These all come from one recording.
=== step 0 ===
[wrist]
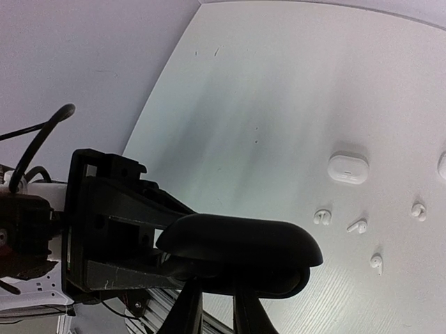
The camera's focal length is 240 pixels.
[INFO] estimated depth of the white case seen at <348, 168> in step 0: 32.7 cm.
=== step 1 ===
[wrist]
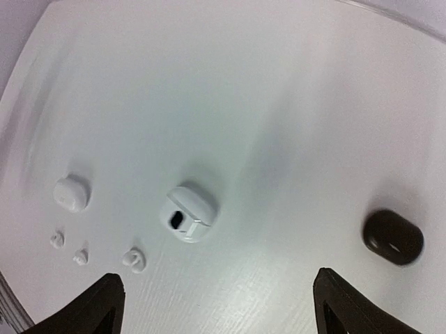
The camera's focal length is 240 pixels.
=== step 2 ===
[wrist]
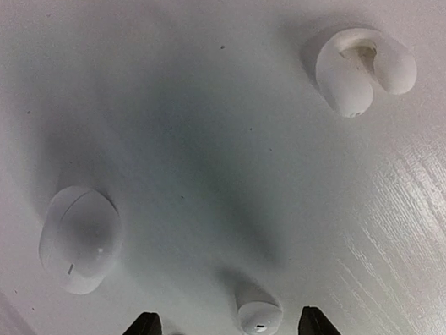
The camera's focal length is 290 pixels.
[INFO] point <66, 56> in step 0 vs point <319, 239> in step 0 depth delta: 6.7 cm.
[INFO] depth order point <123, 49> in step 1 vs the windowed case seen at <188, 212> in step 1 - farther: Point <123, 49> in step 1.
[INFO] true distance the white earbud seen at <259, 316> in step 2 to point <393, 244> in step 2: 6.2 cm.
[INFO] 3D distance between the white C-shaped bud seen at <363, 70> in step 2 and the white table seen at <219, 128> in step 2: 4.8 cm.
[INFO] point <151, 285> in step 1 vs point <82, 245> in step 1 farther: Point <82, 245> in step 1.
